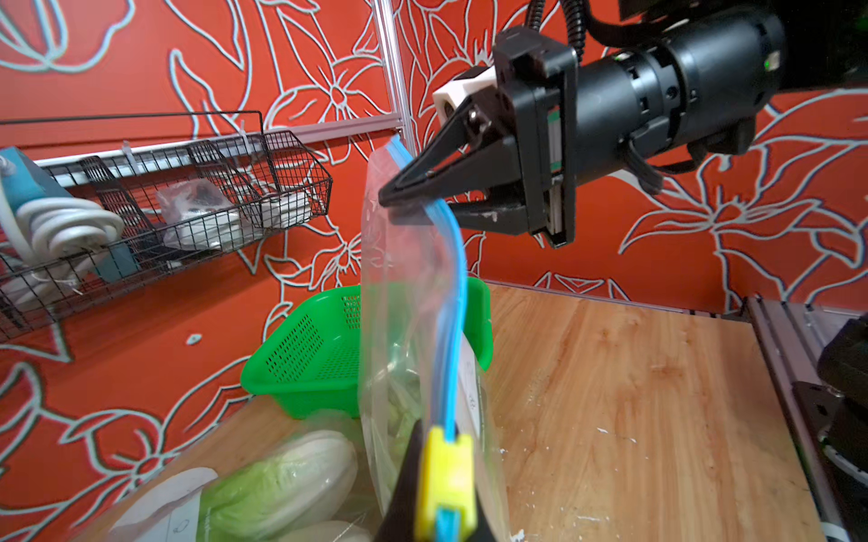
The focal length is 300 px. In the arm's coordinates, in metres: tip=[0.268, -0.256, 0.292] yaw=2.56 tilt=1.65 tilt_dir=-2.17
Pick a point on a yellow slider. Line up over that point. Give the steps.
Yellow slider: at (446, 473)
Going straight down, the gripper lands at: (439, 433)
Gap right in the image ≈ 0.004 m
Gap up in the image ≈ -0.022 m
Image right, in the arm's axes = (cos(yaw), sin(yaw)) = (cos(2.56), sin(2.56)) = (-0.836, 0.549)
Image up, in the arm's axes = (-sin(yaw), cos(yaw)) = (-0.549, -0.836)
Move = gap right · image right + gap up · image up = 0.004 · (-0.836, 0.549) + (-0.022) · (-0.549, -0.836) = (0.009, 0.021) m
Goal = tip + move = (0.268, -0.256) + (0.009, 0.021) = (0.277, -0.235) m
Length of the move = √(0.009² + 0.021²) = 0.023 m
Lined up to begin with (within 0.02 m)? 0.023 ≥ 0.02, so no
